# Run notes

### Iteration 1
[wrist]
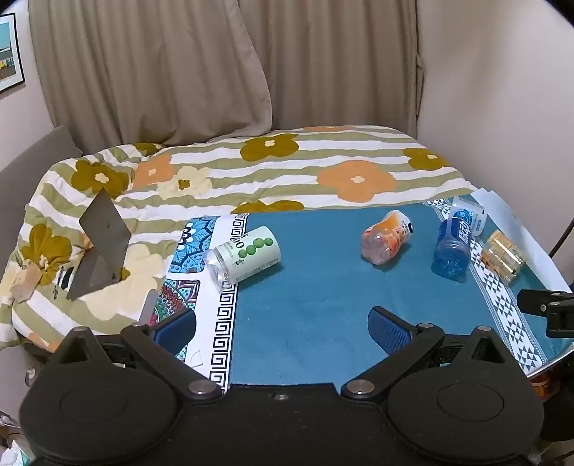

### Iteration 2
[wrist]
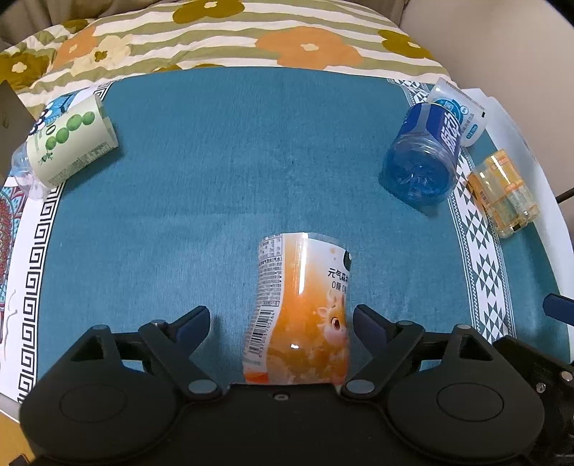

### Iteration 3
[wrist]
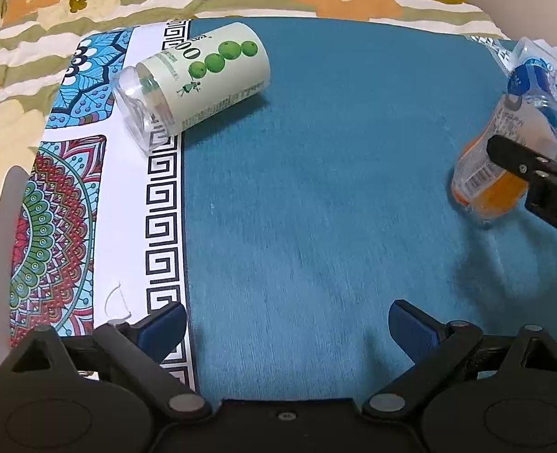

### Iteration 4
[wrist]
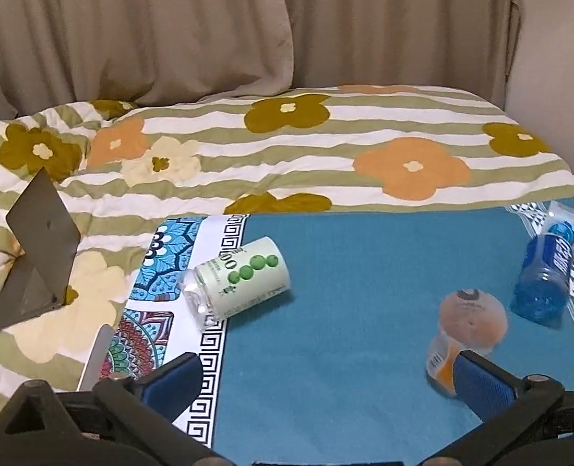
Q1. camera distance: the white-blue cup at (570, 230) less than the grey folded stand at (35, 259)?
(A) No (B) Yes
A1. B

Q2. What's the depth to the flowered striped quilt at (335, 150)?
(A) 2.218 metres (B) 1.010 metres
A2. B

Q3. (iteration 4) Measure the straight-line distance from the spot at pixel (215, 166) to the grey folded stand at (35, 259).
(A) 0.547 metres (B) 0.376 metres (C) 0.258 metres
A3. A

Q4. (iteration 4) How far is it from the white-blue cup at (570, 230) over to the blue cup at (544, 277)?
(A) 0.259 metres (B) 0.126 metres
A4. B

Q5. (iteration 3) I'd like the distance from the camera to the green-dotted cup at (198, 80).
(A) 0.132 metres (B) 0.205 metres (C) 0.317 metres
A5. B

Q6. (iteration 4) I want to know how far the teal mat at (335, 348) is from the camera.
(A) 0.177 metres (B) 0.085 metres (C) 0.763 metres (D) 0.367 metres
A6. D

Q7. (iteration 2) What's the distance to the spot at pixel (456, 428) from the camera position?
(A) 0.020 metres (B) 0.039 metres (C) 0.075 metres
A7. B

